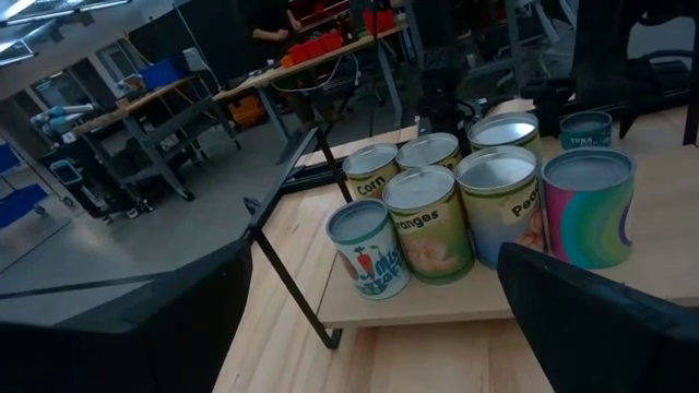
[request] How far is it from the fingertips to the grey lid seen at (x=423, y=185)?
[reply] Something like 0.226 metres.
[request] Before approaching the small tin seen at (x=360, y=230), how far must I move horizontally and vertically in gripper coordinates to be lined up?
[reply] You'd move 0.002 metres left and 0.087 metres down.
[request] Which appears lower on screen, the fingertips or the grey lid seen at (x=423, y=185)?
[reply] In the image, the fingertips appear lower than the grey lid seen at (x=423, y=185).
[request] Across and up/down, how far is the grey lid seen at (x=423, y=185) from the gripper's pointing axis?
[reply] It's 0.055 metres right and 0.043 metres down.
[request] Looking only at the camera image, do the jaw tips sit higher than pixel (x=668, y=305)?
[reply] Yes.
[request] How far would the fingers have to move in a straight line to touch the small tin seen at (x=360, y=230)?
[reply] 0.228 metres from the fingertips.
